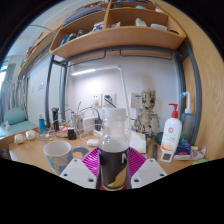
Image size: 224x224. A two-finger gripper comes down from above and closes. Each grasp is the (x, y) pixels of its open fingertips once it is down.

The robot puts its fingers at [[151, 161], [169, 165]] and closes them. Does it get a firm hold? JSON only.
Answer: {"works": false, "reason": "misses"}

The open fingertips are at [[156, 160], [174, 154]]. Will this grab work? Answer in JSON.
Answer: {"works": false, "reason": "blocked"}

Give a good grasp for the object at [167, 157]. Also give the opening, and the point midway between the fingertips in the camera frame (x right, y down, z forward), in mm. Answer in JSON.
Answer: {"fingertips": [[158, 155], [174, 160]], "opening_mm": 71, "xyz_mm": [188, 161, 228]}

